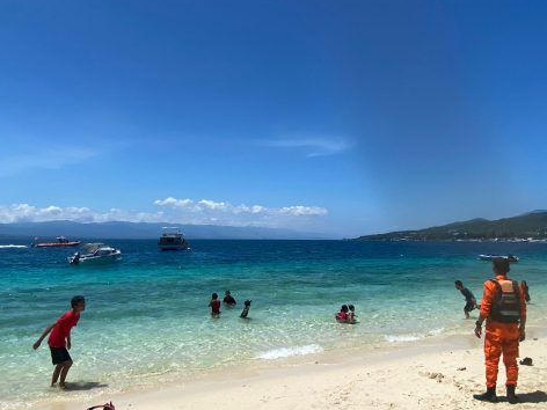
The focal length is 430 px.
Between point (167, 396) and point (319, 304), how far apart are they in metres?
14.0

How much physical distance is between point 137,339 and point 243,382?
5962 mm

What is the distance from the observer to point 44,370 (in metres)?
10.8

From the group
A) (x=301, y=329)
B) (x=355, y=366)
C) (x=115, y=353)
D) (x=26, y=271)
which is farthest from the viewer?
(x=26, y=271)

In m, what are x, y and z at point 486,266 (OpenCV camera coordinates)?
(26.06, 7.71, 52.62)

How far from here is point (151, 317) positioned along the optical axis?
58.8 ft

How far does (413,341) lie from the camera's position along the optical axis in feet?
45.0

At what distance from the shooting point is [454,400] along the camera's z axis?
709 cm

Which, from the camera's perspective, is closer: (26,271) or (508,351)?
(508,351)

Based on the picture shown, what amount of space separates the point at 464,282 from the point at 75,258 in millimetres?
43041

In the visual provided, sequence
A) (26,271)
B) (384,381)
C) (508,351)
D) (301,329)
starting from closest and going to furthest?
(508,351)
(384,381)
(301,329)
(26,271)

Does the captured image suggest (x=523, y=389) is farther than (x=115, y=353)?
No

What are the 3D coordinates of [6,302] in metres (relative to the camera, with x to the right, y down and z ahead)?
(-13.58, 5.03, 22.36)

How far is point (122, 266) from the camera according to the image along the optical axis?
50944mm

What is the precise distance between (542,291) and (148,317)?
24.2m

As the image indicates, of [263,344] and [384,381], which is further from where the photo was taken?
[263,344]

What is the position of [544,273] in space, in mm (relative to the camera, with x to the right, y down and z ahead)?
(25471, 6578, 40302)

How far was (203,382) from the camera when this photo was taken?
9.61 m

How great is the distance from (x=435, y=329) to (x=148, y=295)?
52.4 feet

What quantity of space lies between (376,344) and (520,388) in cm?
599

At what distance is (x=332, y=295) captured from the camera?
24818 millimetres

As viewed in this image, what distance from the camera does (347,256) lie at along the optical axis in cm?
7621

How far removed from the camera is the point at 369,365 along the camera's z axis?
34.6 ft
